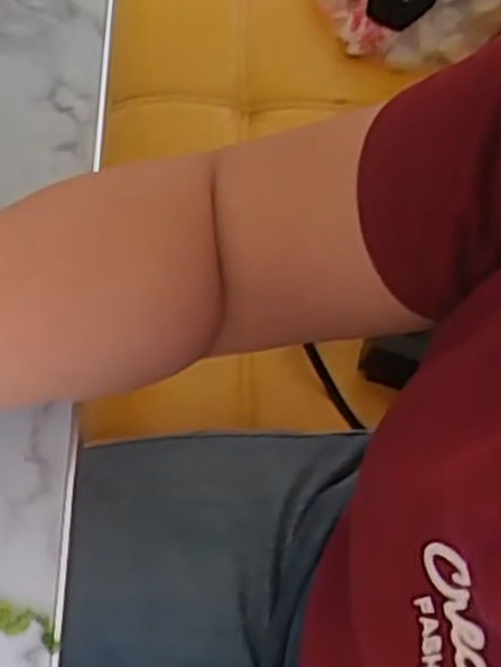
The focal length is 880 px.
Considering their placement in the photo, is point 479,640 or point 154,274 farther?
point 154,274

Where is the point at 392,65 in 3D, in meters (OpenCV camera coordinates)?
(0.149, -0.286, 0.990)

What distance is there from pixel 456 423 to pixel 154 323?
0.428 ft

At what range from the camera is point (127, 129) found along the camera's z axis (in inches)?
35.44

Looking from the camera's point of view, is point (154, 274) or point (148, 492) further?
point (148, 492)

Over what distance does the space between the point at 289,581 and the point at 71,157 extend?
0.915ft

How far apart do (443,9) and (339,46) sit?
0.359 ft

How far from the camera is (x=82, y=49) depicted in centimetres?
51.6

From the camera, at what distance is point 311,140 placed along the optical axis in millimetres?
392

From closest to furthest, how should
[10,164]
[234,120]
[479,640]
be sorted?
[479,640] < [10,164] < [234,120]

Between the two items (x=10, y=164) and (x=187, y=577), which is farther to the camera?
(x=187, y=577)

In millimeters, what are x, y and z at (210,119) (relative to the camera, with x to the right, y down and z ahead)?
(-44, -224, 942)

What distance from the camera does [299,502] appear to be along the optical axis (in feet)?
1.827

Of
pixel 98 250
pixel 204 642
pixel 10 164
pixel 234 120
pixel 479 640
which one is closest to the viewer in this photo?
pixel 479 640

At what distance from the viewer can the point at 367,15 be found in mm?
968

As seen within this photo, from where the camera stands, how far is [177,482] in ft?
1.942

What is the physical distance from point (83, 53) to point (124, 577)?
32.0cm

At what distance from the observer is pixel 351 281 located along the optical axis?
372 mm

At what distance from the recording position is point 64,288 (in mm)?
338

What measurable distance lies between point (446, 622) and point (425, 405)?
0.257 ft

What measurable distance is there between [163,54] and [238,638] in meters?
0.744

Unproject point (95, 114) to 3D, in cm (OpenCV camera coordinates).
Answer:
(-8.6, -12.0, 48.9)

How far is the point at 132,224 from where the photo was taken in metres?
0.370
